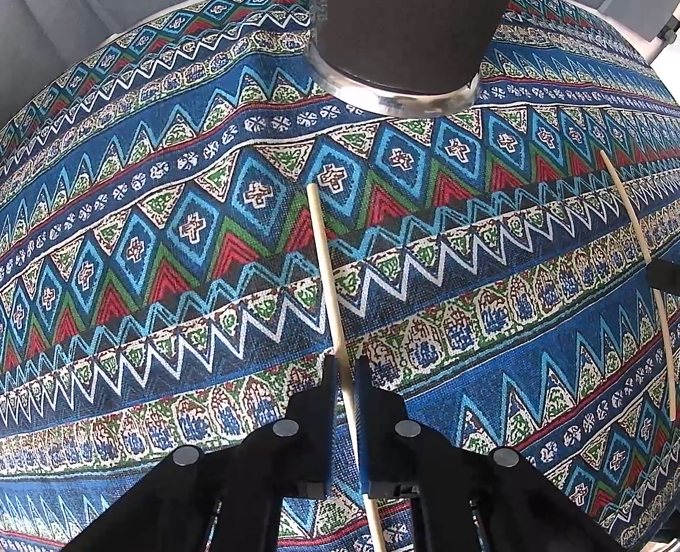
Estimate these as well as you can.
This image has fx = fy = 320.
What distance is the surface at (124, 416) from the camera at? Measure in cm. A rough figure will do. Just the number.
12
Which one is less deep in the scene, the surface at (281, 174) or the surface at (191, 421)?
surface at (191, 421)
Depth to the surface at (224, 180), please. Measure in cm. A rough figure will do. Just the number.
15
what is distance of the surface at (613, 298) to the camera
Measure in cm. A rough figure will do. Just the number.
14
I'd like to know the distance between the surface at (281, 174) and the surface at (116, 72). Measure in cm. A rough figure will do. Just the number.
19
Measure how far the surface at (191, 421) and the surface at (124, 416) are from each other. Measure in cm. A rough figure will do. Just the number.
4
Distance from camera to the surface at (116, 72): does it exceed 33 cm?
no
